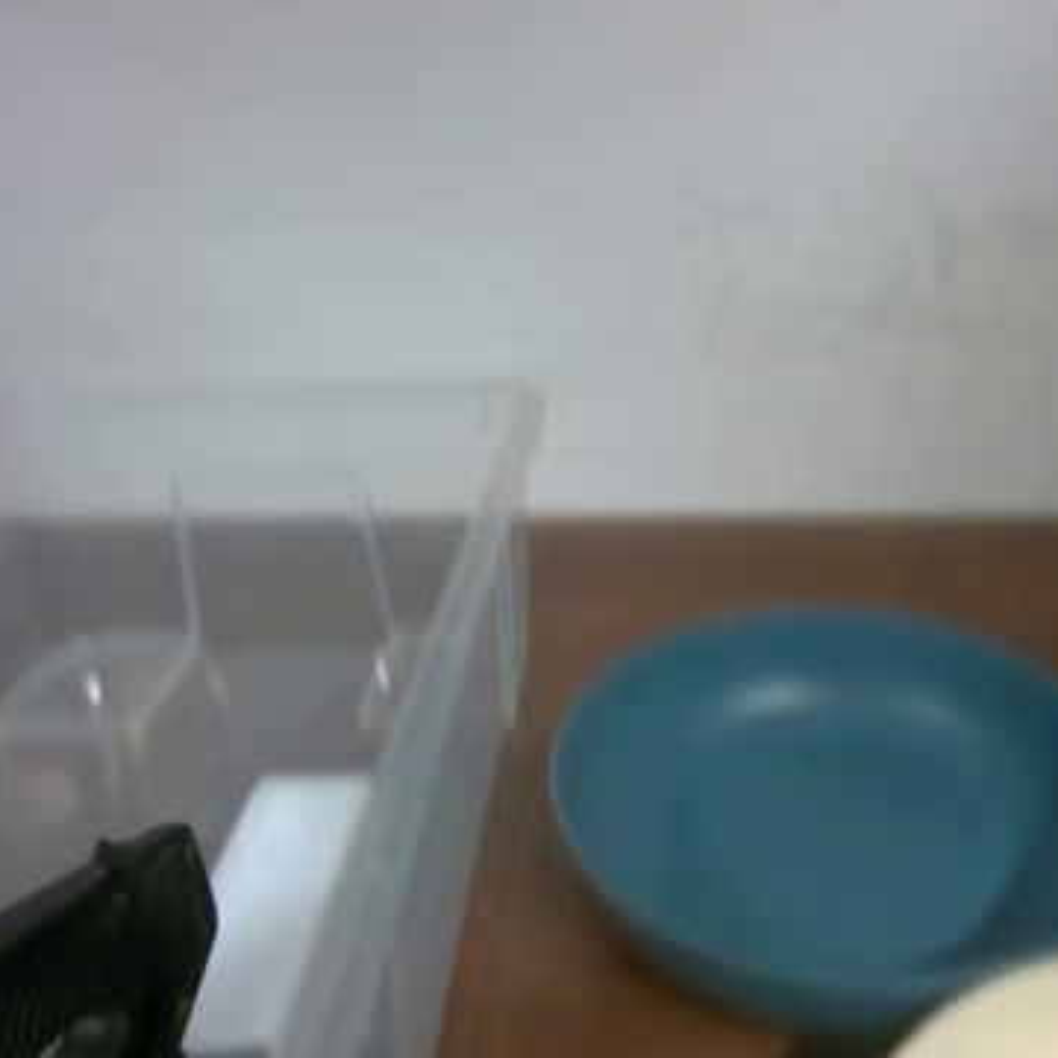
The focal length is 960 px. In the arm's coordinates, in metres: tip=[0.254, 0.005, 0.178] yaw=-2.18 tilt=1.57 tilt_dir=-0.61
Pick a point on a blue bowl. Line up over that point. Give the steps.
Blue bowl: at (847, 806)
Where the gripper would land: below the picture
Gap right in the picture ≈ 0.067 m
Gap up in the picture ≈ 0.224 m
Picture right, in the arm's axes = (cos(yaw), sin(yaw)) = (cos(-2.18), sin(-2.18)) = (-0.572, -0.820)
Picture up, in the arm's axes = (-sin(yaw), cos(yaw)) = (0.820, -0.572)
Move = gap right · picture right + gap up · picture up = 0.067 · (-0.572, -0.820) + 0.224 · (0.820, -0.572) = (0.145, -0.183) m
Goal = tip + move = (0.254, 0.005) + (0.145, -0.183) = (0.399, -0.178) m
Distance to move = √(0.145² + (-0.183)²) = 0.233 m
Already lined up (within 0.02 m)? 0.233 ≥ 0.02, so no
